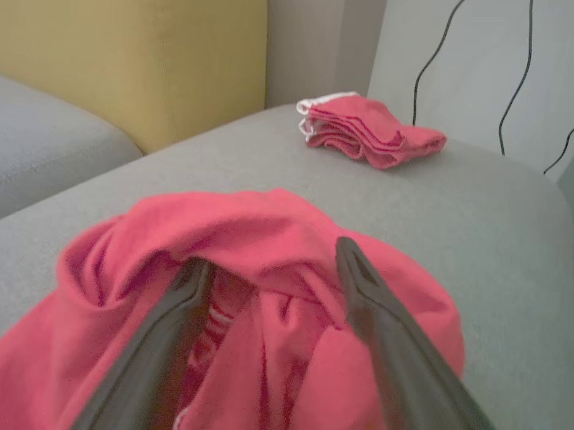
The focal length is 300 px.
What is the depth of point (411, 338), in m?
0.068
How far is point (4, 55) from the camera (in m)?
0.817
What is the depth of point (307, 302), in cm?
9.6
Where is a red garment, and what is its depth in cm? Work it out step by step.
Pixel: (350, 124)
Edge pixels: (307, 112), (433, 153)
Apparent size = sqrt((433 - 307)^2 + (153 - 112)^2) = 133 px
Actual size ≈ 17.0 cm
Depth = focal length * actual size / apparent size = 300 * 17.0 / 133 = 38.3 cm
